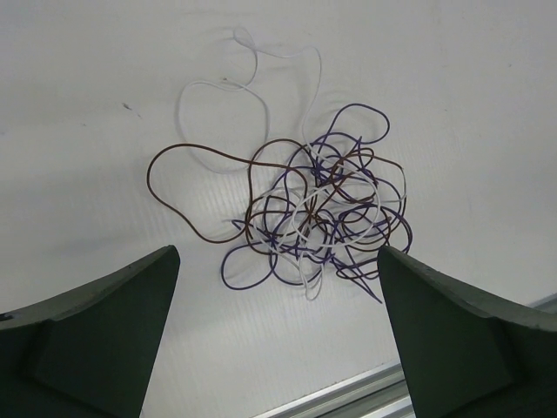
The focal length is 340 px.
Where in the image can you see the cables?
(323, 209)

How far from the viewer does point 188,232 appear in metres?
0.272

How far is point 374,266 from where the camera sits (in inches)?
12.54

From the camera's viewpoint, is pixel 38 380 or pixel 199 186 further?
pixel 199 186

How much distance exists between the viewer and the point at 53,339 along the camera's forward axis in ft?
0.226

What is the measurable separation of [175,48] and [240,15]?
61mm

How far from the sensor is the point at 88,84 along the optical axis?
24.9 cm

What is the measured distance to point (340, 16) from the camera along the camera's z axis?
303 millimetres

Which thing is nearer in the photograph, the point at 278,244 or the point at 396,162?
the point at 278,244

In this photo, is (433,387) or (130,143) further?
(130,143)

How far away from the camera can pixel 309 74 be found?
0.296 m

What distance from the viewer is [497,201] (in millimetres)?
358

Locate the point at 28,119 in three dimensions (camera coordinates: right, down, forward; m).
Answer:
(-0.179, -0.067, 0.239)

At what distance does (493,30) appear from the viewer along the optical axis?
0.351 metres

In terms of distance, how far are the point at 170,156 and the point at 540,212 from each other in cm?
39.3

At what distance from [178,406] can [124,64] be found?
271 millimetres

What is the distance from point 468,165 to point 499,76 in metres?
0.102

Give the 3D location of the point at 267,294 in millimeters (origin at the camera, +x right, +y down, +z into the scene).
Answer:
(-11, 68, 292)
